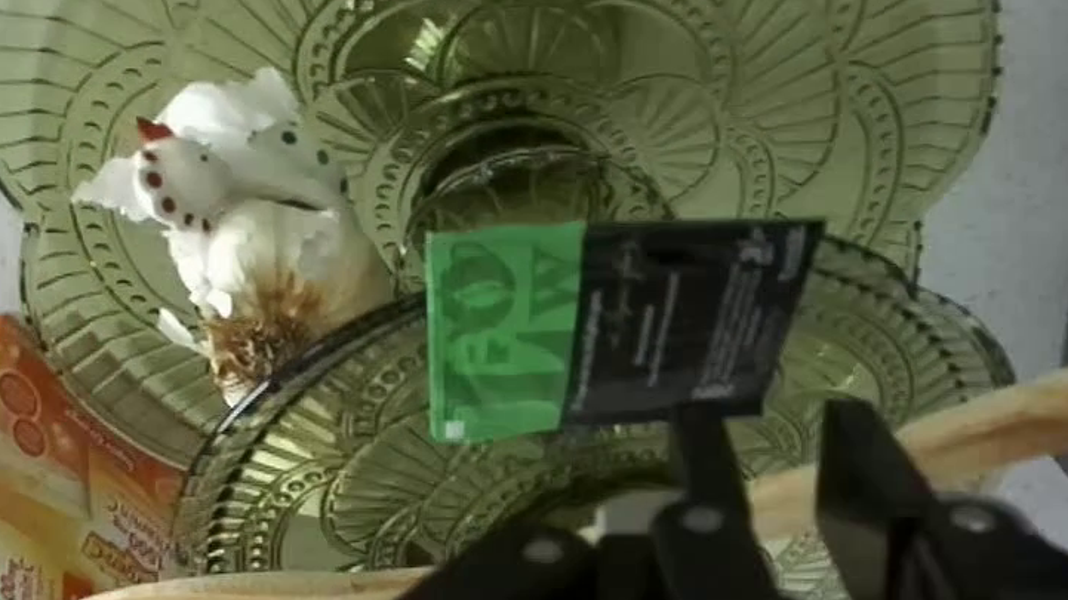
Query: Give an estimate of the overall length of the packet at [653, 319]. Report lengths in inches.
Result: Roughly 3.0 inches.
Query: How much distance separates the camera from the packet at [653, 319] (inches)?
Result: Roughly 8.7 inches.
